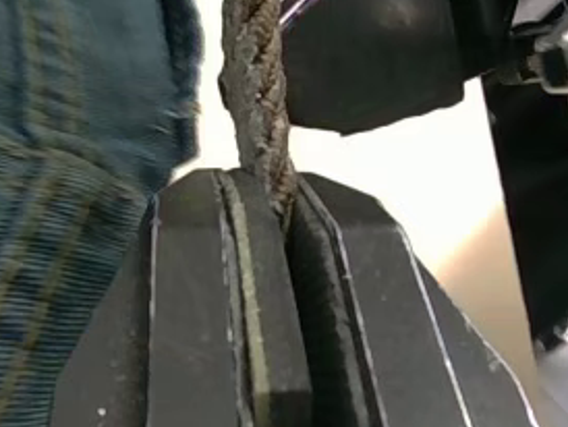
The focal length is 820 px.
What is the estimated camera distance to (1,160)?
0.15 metres

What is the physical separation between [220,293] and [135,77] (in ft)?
0.43

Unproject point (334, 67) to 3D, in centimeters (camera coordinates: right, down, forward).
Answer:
(1.0, -2.8, 15.8)

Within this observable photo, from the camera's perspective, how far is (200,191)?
80 mm

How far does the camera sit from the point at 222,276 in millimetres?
68

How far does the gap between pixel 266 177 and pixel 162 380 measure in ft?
0.09

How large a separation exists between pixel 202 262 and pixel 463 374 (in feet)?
0.07

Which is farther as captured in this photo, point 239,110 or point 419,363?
point 239,110

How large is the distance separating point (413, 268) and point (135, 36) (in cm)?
14.2

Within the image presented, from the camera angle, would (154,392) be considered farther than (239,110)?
No

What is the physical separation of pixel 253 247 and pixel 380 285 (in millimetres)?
12

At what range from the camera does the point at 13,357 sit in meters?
0.14

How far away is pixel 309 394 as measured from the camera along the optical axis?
0.207 feet

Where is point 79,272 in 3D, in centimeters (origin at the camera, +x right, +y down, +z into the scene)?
(-3.9, 1.1, 15.5)

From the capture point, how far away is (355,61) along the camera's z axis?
0.16 meters

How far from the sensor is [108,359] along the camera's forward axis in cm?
6.4

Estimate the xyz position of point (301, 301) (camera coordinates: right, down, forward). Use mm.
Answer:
(1, 8, 75)

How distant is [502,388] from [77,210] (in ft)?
0.37

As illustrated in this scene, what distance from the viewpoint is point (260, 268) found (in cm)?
7.1

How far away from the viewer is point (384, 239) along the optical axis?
2.91 inches
